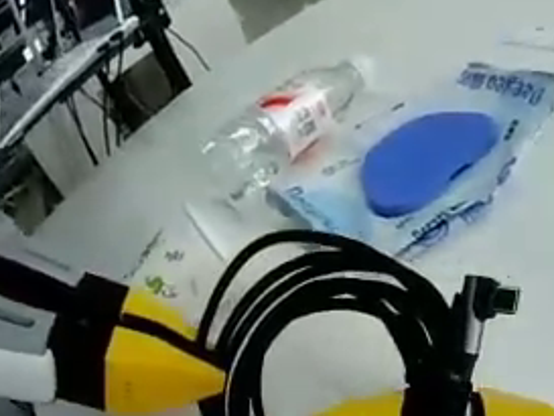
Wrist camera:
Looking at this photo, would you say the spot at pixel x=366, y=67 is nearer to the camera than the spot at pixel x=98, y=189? Yep
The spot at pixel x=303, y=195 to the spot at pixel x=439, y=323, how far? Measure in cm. 19.0 cm
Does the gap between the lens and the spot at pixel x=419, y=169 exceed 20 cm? Yep
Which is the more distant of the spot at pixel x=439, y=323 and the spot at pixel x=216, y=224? The spot at pixel x=216, y=224
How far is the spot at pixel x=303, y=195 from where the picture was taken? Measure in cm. 30.3 cm
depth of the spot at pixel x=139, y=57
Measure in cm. 189.2 cm
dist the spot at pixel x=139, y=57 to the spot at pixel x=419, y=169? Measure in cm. 191.4 cm
